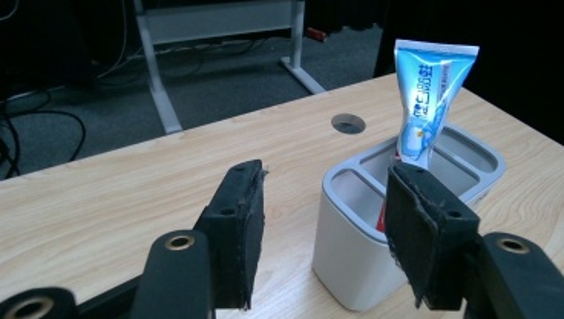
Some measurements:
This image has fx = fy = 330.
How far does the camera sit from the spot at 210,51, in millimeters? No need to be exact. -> 2000 mm, roughly.
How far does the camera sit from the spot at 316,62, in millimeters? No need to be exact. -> 1981 mm, roughly.
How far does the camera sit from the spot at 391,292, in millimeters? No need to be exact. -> 281 mm, roughly.
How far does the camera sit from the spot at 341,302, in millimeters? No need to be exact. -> 277 mm, roughly.
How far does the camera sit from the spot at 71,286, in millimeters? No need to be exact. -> 287 mm, roughly.
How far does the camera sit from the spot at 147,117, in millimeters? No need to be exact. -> 1501 mm, roughly.
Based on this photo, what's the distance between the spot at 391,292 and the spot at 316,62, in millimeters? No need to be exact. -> I'd say 1838 mm.
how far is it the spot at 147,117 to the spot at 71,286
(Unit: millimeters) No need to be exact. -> Around 1315 mm, point to point.
